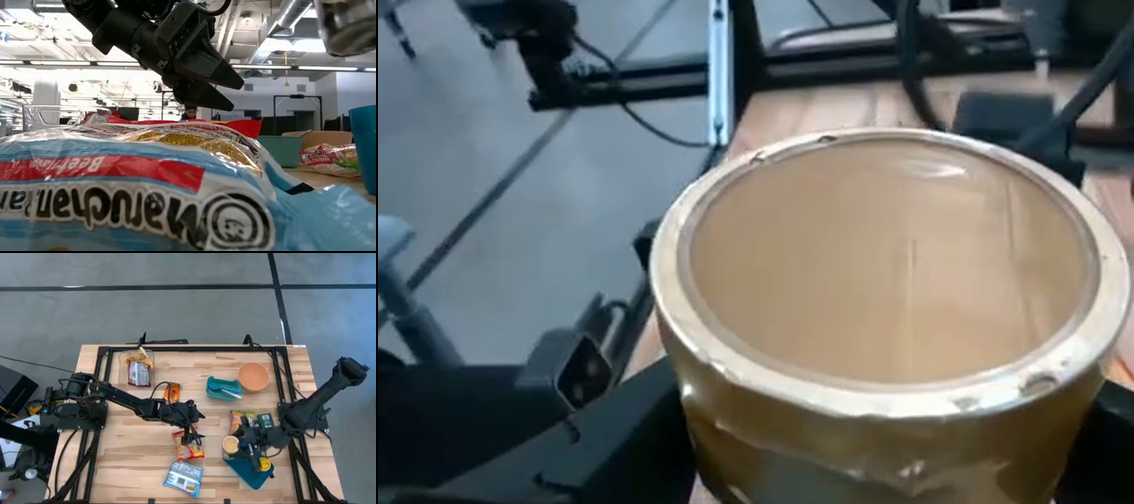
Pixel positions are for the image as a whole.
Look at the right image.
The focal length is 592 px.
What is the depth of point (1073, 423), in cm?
7.1
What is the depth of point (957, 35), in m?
0.618
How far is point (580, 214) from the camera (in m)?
2.037
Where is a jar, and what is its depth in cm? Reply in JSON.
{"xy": [897, 312], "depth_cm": 8.6}
